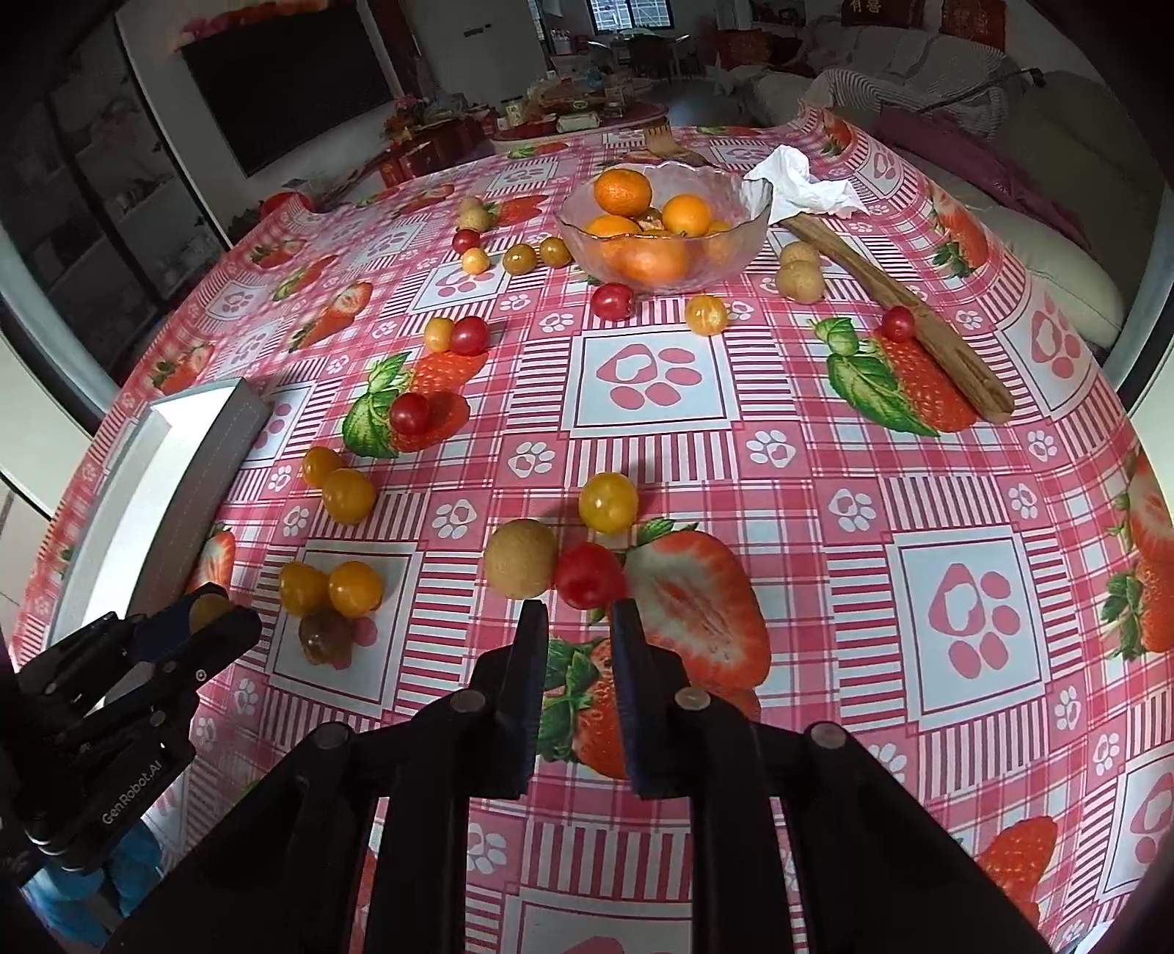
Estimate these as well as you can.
[request] Poking the small dark brown fruit at 323,634 so it drifts away from the tan fruit at 523,548: left or right side, as the camera sees it?
[reply] right
[request] Measured horizontally, which side edge of the photo is a longer distance from the small dark brown fruit at 323,634: right or left?
[reply] right
